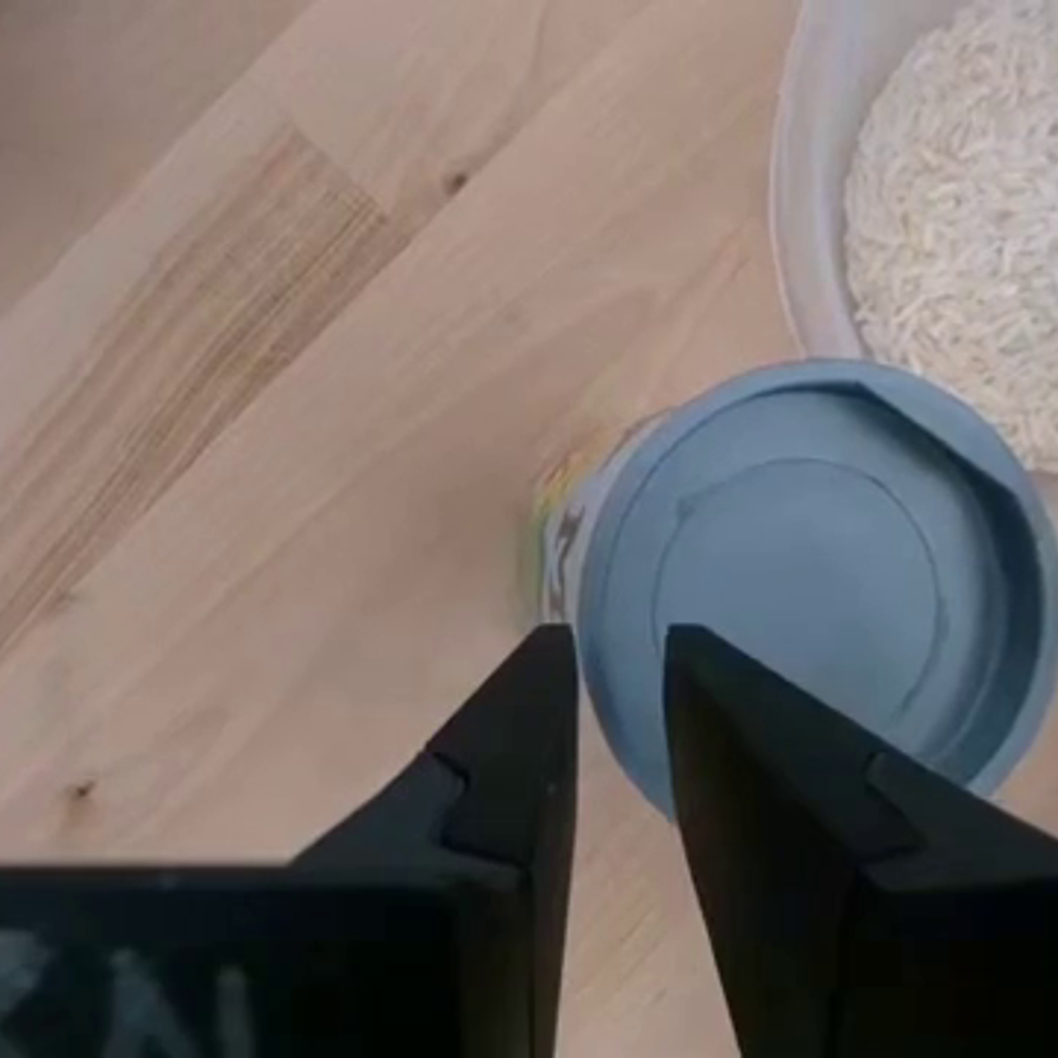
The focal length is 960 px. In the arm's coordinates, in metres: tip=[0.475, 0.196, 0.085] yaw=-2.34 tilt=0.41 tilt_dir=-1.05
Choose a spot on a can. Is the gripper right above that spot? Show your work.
Can: at (809, 515)
Going straight down, the gripper lands at: (606, 687)
Offset right in the picture: about 0.026 m
Offset up in the picture: about 0.021 m
Picture right, in the arm's axes = (cos(yaw), sin(yaw)) = (cos(-2.34), sin(-2.34)) = (-0.696, -0.718)
Picture up, in the arm's axes = (-sin(yaw), cos(yaw)) = (0.718, -0.696)
Move = offset right * picture right + offset up * picture up = 0.026 * (-0.696, -0.718) + 0.021 * (0.718, -0.696) = (-0.003, -0.033) m
Target = tip + move = (0.475, 0.196) + (-0.003, -0.033) = (0.472, 0.163) m
Length of the move = sqrt((-0.003)^2 + (-0.033)^2) = 0.033 m
Lined up (within 0.02 m)? 0.033 >= 0.02, so no
